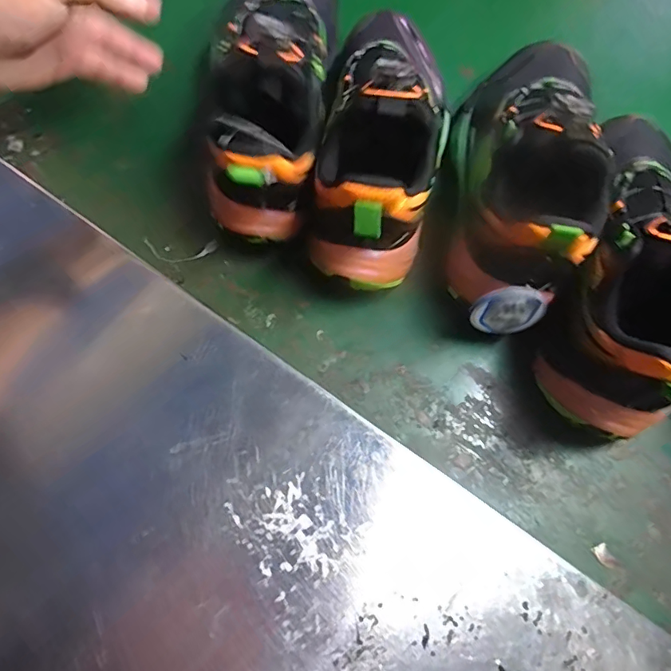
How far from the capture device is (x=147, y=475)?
30.3cm

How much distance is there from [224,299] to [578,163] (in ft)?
0.857

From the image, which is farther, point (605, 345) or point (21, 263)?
point (21, 263)

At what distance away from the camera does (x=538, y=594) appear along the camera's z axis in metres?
0.286

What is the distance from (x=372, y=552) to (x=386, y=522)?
19 mm

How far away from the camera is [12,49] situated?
11.21 inches

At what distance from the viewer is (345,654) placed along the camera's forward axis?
0.271 meters

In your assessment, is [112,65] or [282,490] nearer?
[282,490]

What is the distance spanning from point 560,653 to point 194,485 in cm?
23.6

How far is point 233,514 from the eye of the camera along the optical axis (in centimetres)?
29.4

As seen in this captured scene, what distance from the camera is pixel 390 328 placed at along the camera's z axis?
376 millimetres

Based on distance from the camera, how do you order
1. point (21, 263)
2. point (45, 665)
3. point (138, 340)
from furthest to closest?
point (21, 263), point (138, 340), point (45, 665)

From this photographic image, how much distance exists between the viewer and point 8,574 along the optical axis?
0.282 metres

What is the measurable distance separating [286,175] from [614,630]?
33.8 cm

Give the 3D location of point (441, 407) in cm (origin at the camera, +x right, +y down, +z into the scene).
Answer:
(7.9, 5.3, 35.4)

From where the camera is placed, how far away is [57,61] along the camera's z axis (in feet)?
1.100

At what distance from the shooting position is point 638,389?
0.289m

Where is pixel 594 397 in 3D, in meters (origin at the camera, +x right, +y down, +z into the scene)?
(0.167, 0.040, 0.308)

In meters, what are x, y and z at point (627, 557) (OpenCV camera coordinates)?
(0.196, 0.149, 0.322)

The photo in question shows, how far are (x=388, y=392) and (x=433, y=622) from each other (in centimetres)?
14.8

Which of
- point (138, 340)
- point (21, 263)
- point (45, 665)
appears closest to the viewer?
point (45, 665)

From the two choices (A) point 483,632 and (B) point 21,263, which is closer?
(A) point 483,632

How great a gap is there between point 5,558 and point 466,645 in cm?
27.4
